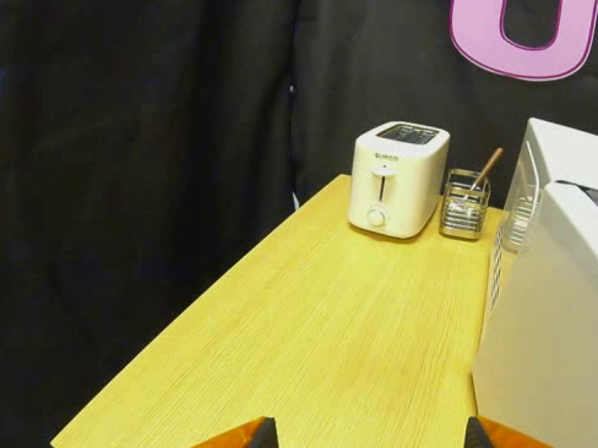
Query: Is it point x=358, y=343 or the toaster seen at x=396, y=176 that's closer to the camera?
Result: Point x=358, y=343
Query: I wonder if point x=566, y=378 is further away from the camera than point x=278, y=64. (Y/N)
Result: N
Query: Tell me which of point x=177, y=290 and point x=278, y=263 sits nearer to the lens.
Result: Point x=278, y=263
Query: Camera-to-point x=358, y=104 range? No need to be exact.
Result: About 780 mm
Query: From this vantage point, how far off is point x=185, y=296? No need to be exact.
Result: About 712 mm
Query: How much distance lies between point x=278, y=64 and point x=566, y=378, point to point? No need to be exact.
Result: About 762 mm
